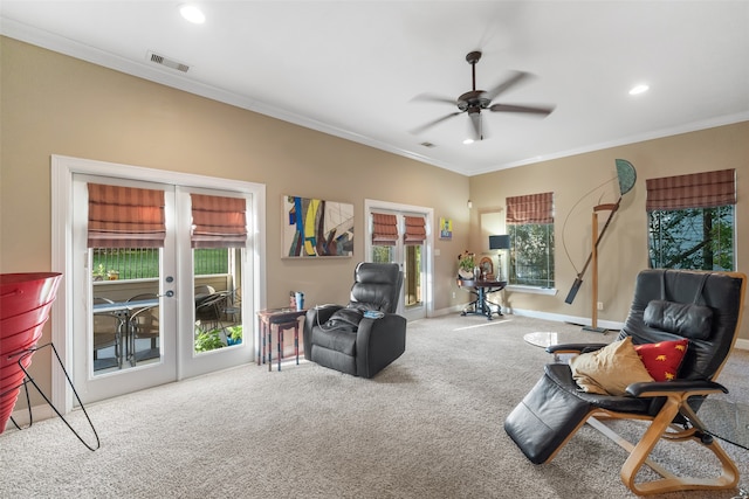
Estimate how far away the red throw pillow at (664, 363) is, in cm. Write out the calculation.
Endpoints: (634, 347), (688, 347)
Actual size ≈ 31.9 cm
Apparent size = 688 − 634 = 54 px
Focal length ≈ 320 px
Depth = focal length × actual size ÷ apparent size = 320 × 31.9 ÷ 54 = 189.0 cm
